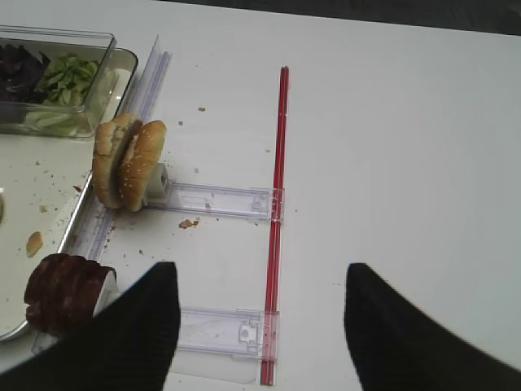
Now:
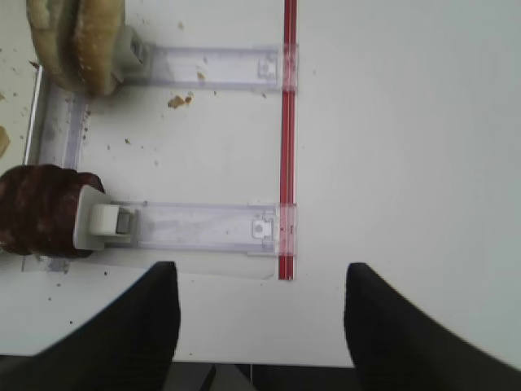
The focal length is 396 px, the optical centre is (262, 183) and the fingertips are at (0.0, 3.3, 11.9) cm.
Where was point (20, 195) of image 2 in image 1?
[56, 274]
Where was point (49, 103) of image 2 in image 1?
[82, 217]
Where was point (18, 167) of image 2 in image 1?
[57, 254]
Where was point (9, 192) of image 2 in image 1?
[48, 270]
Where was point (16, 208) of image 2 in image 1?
[51, 284]
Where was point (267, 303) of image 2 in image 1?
out of view
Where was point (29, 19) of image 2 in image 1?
[95, 148]
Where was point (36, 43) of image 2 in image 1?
[94, 165]
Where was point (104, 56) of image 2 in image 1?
[144, 178]
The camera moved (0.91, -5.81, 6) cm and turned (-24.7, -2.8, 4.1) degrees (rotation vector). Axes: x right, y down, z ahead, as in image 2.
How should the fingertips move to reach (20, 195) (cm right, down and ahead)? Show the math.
In image 1: (56, 274)
Lens distortion: small
Without the rotation = (56, 274) rotated by (24.7, 2.8, -4.1) degrees = (83, 114)
Parallax in y = 114 - 195 = -81 px
Pixels from centre = 114 - 183 = -69 px
Depth = (focal length · move down - pixels from centre · move ahead) / parallax = (396 · (-5.81) - (-69) · 6) / (-81) = (-2300.76 - (-414)) / (-81) = -1886.76 / (-81) = 23.3 cm
Right of the camera = (x - centre x) · depth / focal length = (20 - 262) · 23.3 / 396 = -14.2 cm
Down from the camera = (y - centre y) · depth / focal length = (195 - 183) · 23.3 / 396 = 0.7 cm
Offset = (right, down, depth) - fingertips = (-14.2, 0.7, 23.3) - (0.0, 3.3, 11.9) = (-14.2, -2.6, 11.4) cm
Between the fingers? no
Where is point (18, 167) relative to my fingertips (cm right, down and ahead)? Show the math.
In image 1: (57, 254)
Lens distortion: small
Without the rotation = (57, 254) rotated by (24.7, 2.8, -4.1) degrees = (79, 95)
Parallax in y = 95 - 167 = -72 px
Pixels from centre = 95 - 183 = -88 px
Depth = (focal length · move down - pixels from centre · move ahead) / parallax = (396 · (-5.81) - (-88) · 6) / (-72) = (-2300.76 - (-528)) / (-72) = -1772.76 / (-72) = 24.6 cm
Right of the camera ≈ -15.0 cm
Down from the camera ≈ -1.0 cm
Offset = (right, down, depth) - fingertips = (-15.0, -1.0, 24.6) - (0.0, 3.3, 11.9) = (-15.0, -4.3, 12.7) cm
Between the fingers? no
